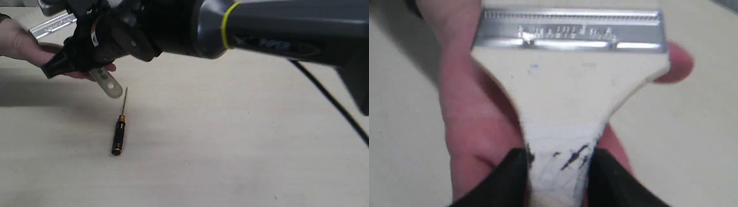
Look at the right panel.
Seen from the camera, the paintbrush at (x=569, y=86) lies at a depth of 10.5 centimeters.
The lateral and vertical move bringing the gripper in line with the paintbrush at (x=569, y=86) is 0.3 centimeters to the right and 3.8 centimeters up.
